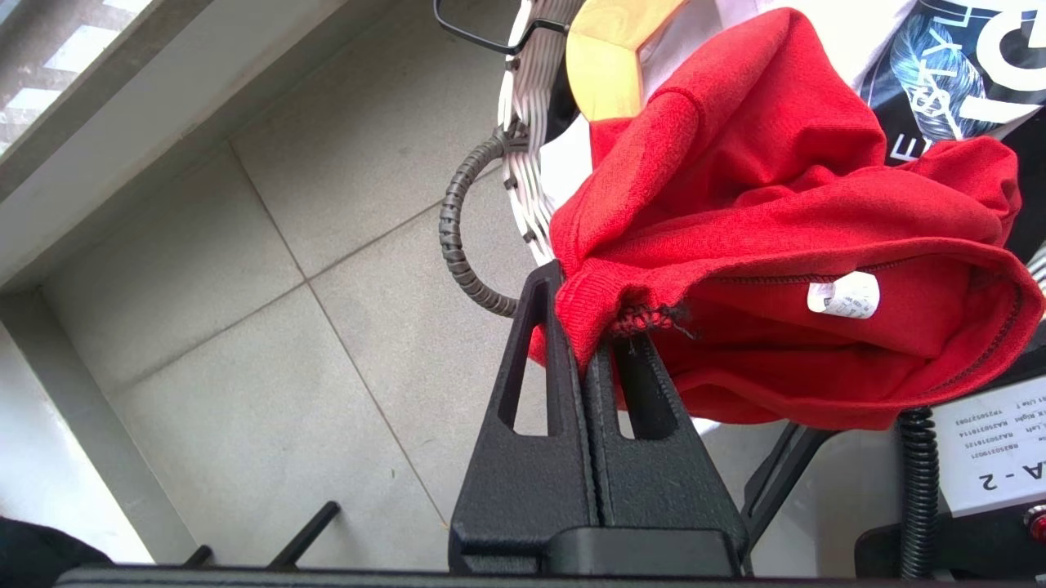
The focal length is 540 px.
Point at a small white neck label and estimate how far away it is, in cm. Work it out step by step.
Pixel: (842, 296)
Endpoints: (841, 316), (845, 275)
Apparent size = sqrt((845 - 841)**2 + (316 - 275)**2) = 41 px
Real size ~ 1.3 cm
Distance from the camera = focal length * real size / apparent size = 540 * 1.3 / 41 = 17.1 cm
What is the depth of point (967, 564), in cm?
41.4
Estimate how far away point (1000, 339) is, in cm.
21.4
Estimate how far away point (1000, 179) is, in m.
0.236
